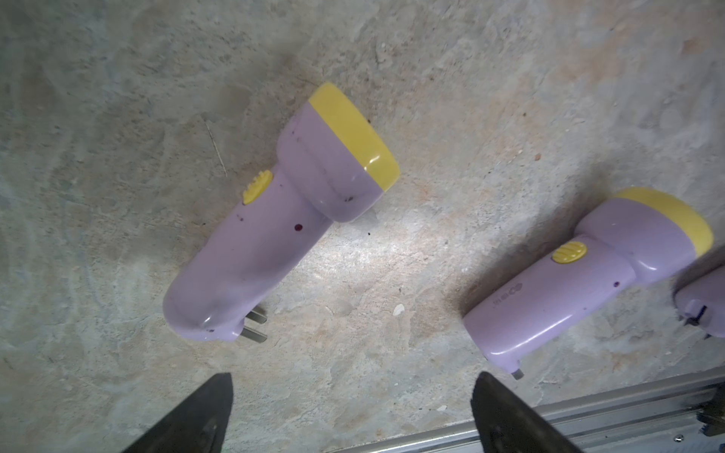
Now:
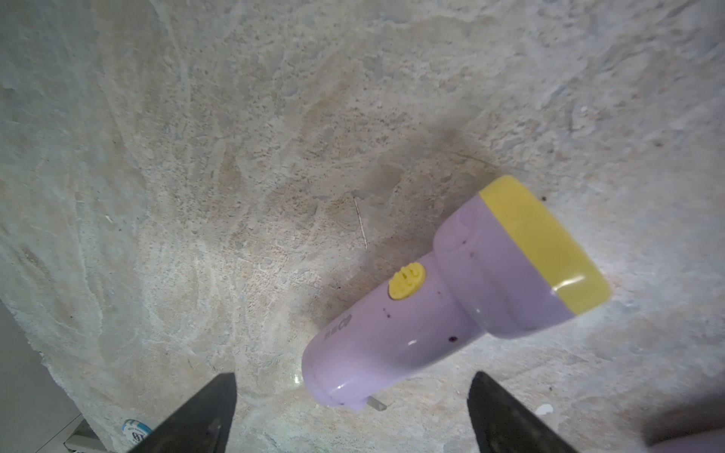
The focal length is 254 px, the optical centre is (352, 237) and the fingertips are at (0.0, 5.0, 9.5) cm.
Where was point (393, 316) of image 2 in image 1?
[246, 219]
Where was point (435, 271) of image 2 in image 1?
[278, 169]
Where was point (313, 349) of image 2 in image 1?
[174, 282]
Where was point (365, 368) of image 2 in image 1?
[228, 281]
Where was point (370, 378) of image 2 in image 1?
[232, 287]
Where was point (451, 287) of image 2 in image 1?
[291, 177]
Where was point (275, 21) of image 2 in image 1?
out of view
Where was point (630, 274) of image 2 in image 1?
[432, 182]
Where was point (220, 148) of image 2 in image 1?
[17, 54]
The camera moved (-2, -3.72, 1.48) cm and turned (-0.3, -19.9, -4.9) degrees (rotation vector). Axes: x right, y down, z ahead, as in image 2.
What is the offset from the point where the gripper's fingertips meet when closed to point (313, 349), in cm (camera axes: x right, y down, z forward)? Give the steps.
Same point in image 1: (174, 282)
Lens distortion: small
With the camera's turn undone = (174, 282) rotated by (0.3, 19.9, 4.9) degrees = (281, 264)
Shift in y = 264 - 349 = -85 px
Pixels from centre = 264 - 237 = 27 px
Depth = (focal length * move down - pixels from centre * move ahead) / shift = (254 * (-3.72) - 27 * 1.48) / (-85) = (-944.88 - 39.96) / (-85) = -984.84 / (-85) = 11.6 cm
Right of the camera ~ -1.8 cm
Down from the camera ~ 4.8 cm
Offset = (right, down, depth) - fingertips = (-1.8, 4.8, 11.6) - (0.0, 5.0, 9.5) = (-1.8, -0.2, 2.1) cm
Between the fingers? no
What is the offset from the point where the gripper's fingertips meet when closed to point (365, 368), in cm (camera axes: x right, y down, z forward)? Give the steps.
Same point in image 1: (228, 281)
Lens distortion: small
With the camera's turn undone = (228, 281) rotated by (0.3, 19.9, 4.9) degrees = (322, 269)
Shift in y = 269 - 368 = -99 px
Pixels from centre = 269 - 237 = 32 px
Depth = (focal length * move down - pixels from centre * move ahead) / shift = (254 * (-3.72) - 32 * 1.48) / (-99) = (-944.88 - 47.36) / (-99) = -992.24 / (-99) = 10.0 cm
Right of the camera ~ 0.5 cm
Down from the camera ~ 4.8 cm
Offset = (right, down, depth) - fingertips = (0.5, 4.8, 10.0) - (0.0, 5.0, 9.5) = (0.5, -0.2, 0.5) cm
Between the fingers? maybe
